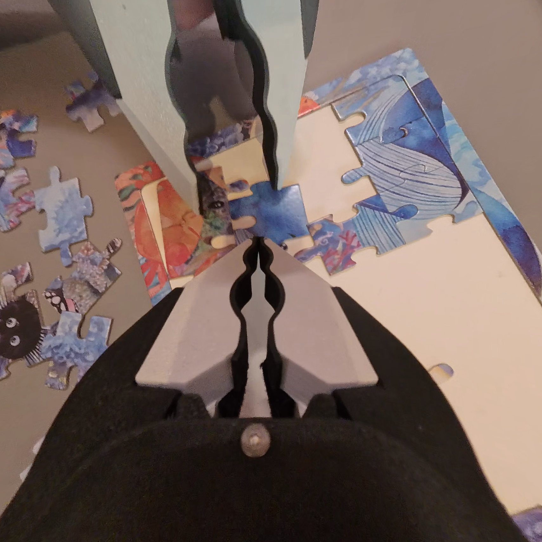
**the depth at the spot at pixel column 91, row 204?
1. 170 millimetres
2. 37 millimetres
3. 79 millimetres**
1. 170 millimetres

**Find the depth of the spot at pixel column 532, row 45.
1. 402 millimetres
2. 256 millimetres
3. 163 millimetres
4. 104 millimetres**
3. 163 millimetres

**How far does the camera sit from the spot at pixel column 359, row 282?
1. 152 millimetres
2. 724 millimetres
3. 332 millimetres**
1. 152 millimetres

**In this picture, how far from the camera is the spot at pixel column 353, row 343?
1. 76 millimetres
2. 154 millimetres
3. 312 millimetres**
1. 76 millimetres

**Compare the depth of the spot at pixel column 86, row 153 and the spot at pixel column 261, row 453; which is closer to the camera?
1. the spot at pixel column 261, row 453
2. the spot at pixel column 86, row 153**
1. the spot at pixel column 261, row 453

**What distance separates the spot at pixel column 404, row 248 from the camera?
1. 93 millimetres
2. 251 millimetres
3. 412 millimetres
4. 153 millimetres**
4. 153 millimetres

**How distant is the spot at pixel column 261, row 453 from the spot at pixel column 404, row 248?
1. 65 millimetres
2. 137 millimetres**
2. 137 millimetres

